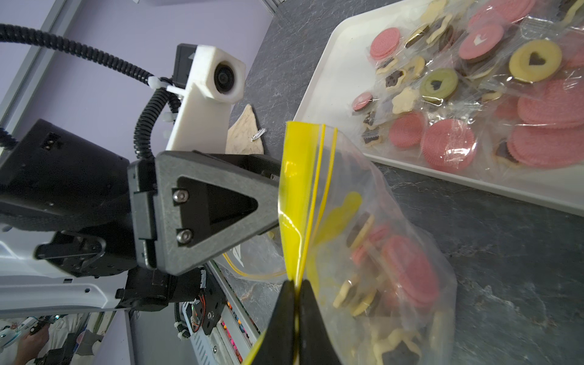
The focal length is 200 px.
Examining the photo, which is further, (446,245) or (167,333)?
(167,333)

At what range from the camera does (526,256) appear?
16.3cm

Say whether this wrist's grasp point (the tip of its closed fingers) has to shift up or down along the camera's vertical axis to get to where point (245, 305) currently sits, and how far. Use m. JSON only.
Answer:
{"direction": "down", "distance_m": 0.152}

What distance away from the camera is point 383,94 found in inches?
11.05

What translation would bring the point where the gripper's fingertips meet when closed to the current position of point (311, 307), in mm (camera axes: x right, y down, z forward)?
(6, -7, -22)

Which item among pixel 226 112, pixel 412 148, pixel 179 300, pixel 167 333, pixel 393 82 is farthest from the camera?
pixel 167 333

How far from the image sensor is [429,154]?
0.691 feet

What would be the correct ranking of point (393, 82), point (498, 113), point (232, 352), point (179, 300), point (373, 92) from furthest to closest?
1. point (179, 300)
2. point (232, 352)
3. point (373, 92)
4. point (393, 82)
5. point (498, 113)

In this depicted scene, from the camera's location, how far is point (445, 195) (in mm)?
211

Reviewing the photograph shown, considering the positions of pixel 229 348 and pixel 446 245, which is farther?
pixel 229 348

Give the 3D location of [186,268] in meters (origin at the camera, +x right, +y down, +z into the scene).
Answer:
(-0.056, 0.045, 0.108)

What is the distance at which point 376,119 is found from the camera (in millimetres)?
264

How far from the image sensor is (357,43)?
1.172 feet

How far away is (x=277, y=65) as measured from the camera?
0.543m

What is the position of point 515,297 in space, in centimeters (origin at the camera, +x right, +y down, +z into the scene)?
(17.5, 8.9, 16.1)

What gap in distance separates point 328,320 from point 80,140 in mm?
192

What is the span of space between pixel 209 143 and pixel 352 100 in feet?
0.854

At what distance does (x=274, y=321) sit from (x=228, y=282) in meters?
0.384

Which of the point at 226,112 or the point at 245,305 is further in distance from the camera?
the point at 245,305

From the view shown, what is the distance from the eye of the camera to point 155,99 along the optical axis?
12.9 centimetres

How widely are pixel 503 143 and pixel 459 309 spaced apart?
0.466ft

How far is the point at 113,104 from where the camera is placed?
1.653ft

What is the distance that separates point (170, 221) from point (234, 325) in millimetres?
332

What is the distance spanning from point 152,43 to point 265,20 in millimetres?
361

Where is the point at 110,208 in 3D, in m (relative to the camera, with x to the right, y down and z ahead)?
(-0.129, 0.020, 0.143)

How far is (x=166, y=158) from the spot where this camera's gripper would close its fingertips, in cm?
8.8

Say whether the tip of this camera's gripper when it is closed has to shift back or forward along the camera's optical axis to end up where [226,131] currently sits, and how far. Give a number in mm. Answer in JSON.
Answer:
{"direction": "forward", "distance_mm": 46}
